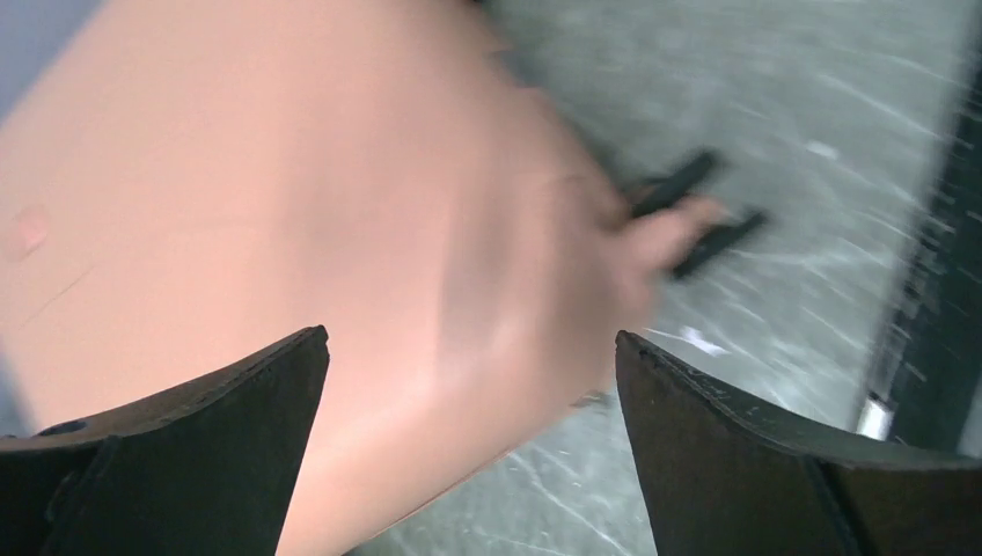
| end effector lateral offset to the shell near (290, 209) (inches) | left 3.9 |
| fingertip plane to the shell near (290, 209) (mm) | 111 |
